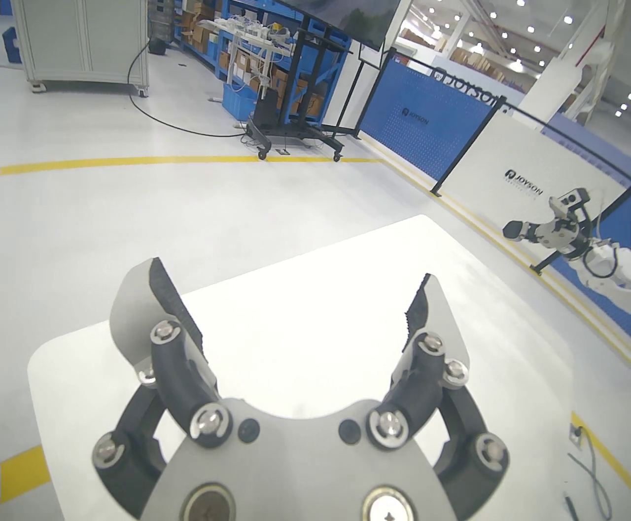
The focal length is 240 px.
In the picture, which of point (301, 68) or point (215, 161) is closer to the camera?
point (215, 161)

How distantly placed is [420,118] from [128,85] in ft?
11.101

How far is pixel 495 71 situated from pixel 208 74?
4659mm

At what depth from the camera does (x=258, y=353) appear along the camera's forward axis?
1.013 feet

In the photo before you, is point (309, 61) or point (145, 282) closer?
point (145, 282)

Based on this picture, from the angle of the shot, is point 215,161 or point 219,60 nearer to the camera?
point 215,161

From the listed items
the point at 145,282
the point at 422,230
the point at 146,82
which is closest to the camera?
the point at 145,282

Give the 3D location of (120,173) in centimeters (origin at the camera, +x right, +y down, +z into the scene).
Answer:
(-110.0, -55.5, 137.8)

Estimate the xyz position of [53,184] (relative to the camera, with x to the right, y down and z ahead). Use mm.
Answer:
(-1319, -429, 1157)

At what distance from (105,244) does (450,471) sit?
4.412 feet

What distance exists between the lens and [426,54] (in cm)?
360.4

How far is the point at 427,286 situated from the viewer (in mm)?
114

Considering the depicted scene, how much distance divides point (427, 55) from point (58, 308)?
17.736ft

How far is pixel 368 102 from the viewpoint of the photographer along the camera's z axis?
331.2 centimetres

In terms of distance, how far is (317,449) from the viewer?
0.174 feet

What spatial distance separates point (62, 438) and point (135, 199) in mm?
1399

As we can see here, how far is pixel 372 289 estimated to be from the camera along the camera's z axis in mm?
474

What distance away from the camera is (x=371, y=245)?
579 millimetres

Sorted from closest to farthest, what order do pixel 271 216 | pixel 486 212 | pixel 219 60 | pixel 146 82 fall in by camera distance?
1. pixel 271 216
2. pixel 146 82
3. pixel 486 212
4. pixel 219 60

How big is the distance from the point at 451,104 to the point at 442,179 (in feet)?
2.732

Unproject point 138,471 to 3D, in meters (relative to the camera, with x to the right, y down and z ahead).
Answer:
(-0.044, 0.056, 0.059)

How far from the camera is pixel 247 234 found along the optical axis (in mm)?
1368

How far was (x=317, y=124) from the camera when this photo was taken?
2962 mm
